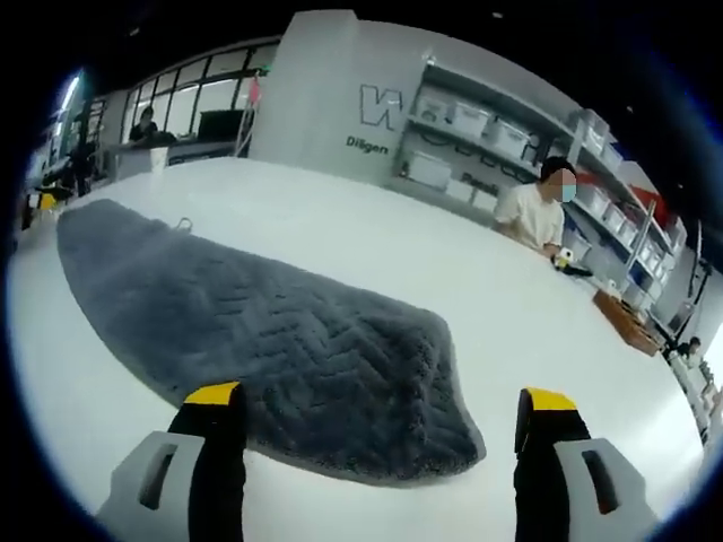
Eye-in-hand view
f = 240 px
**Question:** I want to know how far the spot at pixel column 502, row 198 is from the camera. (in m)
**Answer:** 1.29

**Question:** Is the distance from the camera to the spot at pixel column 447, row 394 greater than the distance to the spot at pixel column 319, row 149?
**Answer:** nope

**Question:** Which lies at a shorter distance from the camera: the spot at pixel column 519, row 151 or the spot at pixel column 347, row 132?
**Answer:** spot at pixel column 519, row 151

